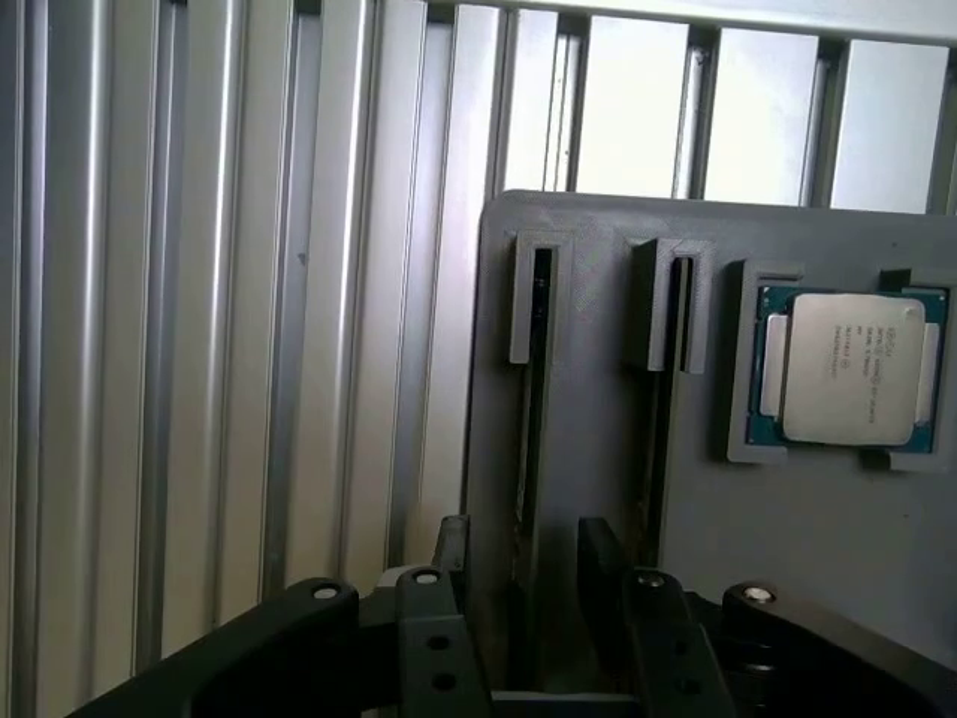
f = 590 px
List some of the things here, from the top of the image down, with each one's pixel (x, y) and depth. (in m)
1. gray plastic tray: [649, 358]; 0.152 m
2. silver computer processor: [853, 367]; 0.162 m

